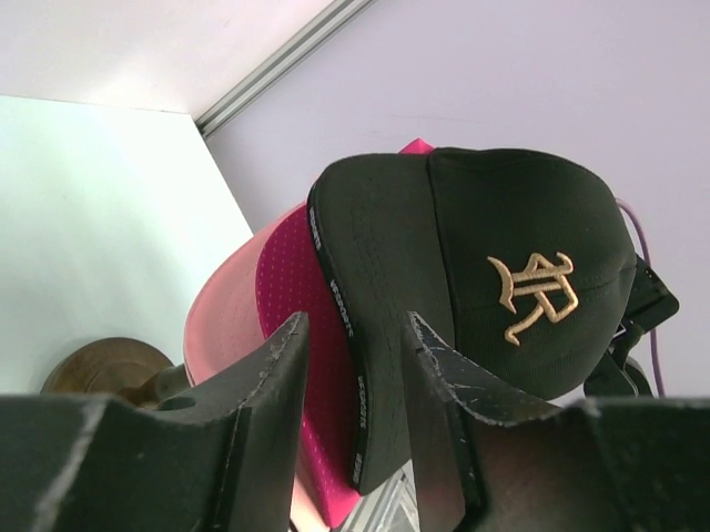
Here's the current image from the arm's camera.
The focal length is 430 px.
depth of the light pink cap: 19.6 centimeters
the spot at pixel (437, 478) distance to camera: 8.1 centimeters
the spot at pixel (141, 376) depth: 48.7 centimeters
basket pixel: Not in this picture
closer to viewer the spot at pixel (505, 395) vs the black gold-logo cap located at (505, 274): The spot at pixel (505, 395)
